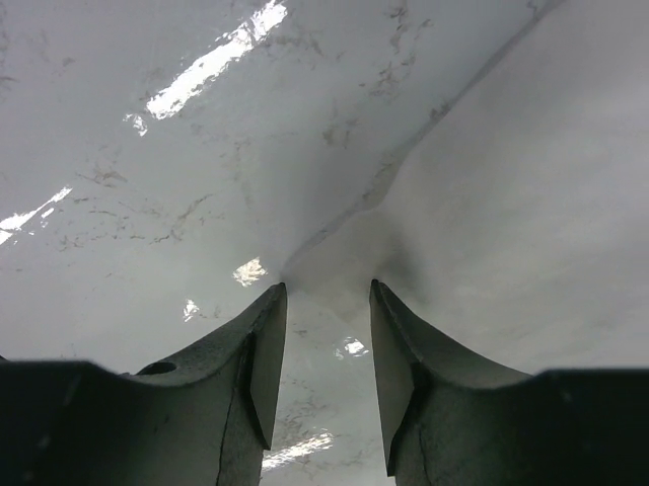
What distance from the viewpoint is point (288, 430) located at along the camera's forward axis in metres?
0.194

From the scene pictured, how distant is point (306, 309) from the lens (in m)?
0.158

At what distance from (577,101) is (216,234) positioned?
125mm

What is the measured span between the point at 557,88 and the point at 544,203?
3.7 centimetres

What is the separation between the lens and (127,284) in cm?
15.3

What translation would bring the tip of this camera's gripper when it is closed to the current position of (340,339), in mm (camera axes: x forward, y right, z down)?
(16, 6, 21)

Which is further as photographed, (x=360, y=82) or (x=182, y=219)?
(x=182, y=219)

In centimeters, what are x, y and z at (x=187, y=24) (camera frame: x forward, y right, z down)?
(11.1, -4.0, -6.2)

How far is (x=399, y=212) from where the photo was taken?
13.7 cm

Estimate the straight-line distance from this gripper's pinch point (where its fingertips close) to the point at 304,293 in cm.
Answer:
0.9

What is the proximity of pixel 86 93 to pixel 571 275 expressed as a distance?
0.178 meters

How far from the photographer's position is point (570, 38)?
0.111 metres

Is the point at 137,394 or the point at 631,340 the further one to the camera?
the point at 631,340

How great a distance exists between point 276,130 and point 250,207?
2.8 cm

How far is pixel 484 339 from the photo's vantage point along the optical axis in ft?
0.538

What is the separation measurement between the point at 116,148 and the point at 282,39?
0.064 metres

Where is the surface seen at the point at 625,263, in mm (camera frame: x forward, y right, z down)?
(146, 110, 7)

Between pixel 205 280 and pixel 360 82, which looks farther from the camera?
pixel 205 280

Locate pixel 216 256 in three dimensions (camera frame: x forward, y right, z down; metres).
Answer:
(0.147, -0.042, 0.004)

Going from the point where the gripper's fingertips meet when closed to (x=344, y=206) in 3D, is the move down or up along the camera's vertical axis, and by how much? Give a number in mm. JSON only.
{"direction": "up", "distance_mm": 32}

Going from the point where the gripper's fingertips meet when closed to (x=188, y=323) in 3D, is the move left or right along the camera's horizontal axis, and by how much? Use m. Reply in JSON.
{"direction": "left", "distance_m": 0.057}

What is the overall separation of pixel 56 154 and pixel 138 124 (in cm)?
3.1

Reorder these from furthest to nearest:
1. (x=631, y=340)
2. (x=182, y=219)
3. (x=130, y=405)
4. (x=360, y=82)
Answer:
1. (x=631, y=340)
2. (x=182, y=219)
3. (x=360, y=82)
4. (x=130, y=405)

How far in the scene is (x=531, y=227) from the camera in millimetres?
139

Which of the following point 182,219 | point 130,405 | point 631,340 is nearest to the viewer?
point 130,405

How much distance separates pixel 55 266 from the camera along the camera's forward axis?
15.0 cm

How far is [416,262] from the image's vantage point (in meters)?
0.147
